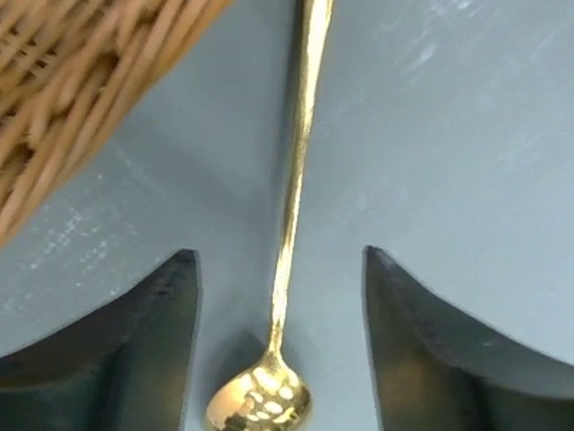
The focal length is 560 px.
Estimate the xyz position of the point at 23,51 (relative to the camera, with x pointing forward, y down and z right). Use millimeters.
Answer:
(155, -47, -75)

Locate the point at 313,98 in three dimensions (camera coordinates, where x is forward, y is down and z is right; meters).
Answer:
(0.178, -0.037, 0.008)

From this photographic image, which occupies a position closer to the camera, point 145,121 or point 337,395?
point 145,121

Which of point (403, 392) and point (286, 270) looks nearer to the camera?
point (403, 392)

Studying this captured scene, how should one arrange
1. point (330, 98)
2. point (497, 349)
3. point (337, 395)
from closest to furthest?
point (497, 349) → point (330, 98) → point (337, 395)

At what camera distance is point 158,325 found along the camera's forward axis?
102mm

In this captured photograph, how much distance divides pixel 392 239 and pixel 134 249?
90 mm

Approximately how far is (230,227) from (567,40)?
0.128 m

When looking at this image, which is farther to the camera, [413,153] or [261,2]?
[413,153]

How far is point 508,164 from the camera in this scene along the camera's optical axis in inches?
7.74

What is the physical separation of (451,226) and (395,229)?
2.1cm

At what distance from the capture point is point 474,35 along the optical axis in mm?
178

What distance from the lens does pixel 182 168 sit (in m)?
0.183

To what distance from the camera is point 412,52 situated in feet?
0.583

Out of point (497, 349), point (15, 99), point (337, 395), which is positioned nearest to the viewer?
point (497, 349)

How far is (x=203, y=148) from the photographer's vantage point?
181 mm

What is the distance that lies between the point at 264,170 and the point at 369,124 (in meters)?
0.038

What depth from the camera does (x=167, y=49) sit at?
0.361ft

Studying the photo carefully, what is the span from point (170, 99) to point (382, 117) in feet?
0.227

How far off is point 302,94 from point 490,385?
12.8 cm

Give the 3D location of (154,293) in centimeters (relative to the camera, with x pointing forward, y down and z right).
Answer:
(11.0, 1.5, -2.6)

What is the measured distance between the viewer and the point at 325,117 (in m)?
0.182

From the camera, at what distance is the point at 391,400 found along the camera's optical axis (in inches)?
4.42
